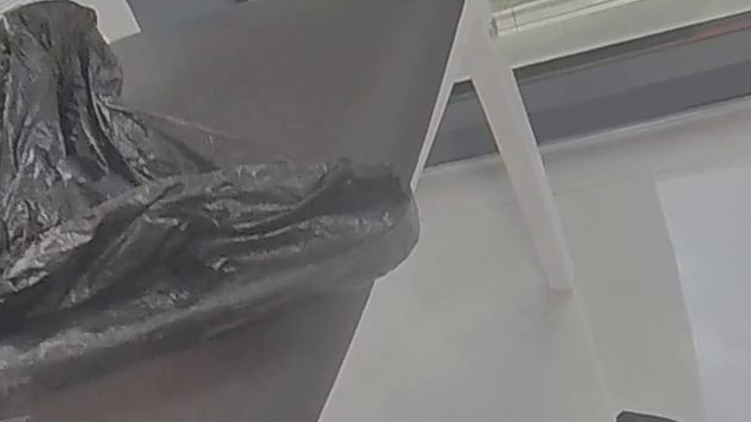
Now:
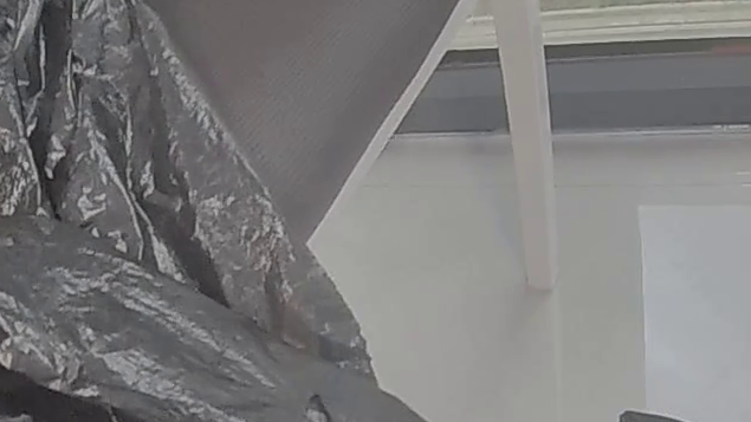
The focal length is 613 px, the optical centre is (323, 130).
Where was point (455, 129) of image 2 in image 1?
[458, 157]
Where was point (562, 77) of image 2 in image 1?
[543, 93]
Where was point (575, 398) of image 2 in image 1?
[611, 384]
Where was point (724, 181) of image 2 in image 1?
[713, 157]
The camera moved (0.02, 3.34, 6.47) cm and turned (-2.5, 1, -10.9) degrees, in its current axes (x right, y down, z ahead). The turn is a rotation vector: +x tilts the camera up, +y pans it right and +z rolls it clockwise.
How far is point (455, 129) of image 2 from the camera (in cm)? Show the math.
Same point in image 1: (458, 157)
Lens distortion: small
Without the rotation = (458, 157) rotated by (2.5, -1, 10.9) degrees = (442, 154)
Disparity in y = 154 − 129 = 25 px
Pixels from centre = 154 − 130 = 24 px
Depth = (focal length × move down − pixels from centre × move ahead) / disparity = (613 × 3.34 − 24 × 6.47) / 25 = (2047.42 − 155.28) / 25 = 1892.14 / 25 = 75.7 cm
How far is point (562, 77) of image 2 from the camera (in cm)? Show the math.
Same point in image 1: (543, 93)
Lens distortion: too large to triangulate
Estimated depth ≈ 69.8 cm
